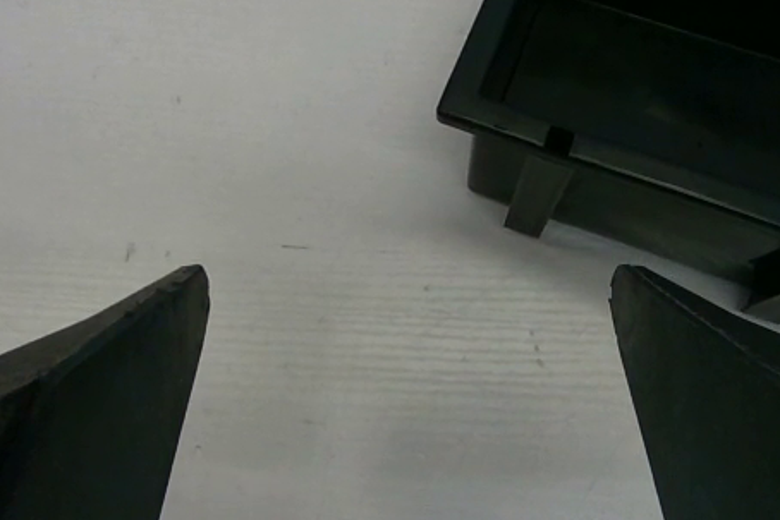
**Question:** How far to the left or right of where the gripper is pointing is the black tray at 701,78? No need to be exact.
**Answer:** Right by 11 cm.

**Question:** Moving forward 20 cm along where it's aimed, does the hand stay short of the black tray at 701,78?
**Answer:** No.

